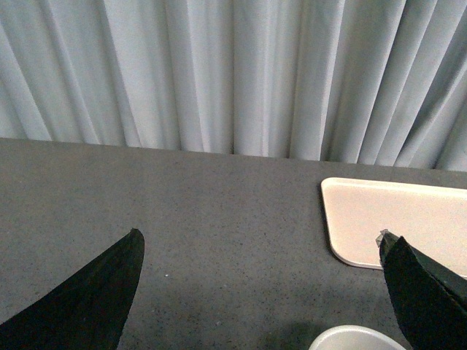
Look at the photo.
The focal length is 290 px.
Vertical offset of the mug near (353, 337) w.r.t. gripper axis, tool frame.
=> 0.174 m down
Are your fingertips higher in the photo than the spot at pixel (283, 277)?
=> yes
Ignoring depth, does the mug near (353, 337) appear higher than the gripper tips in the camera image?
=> no
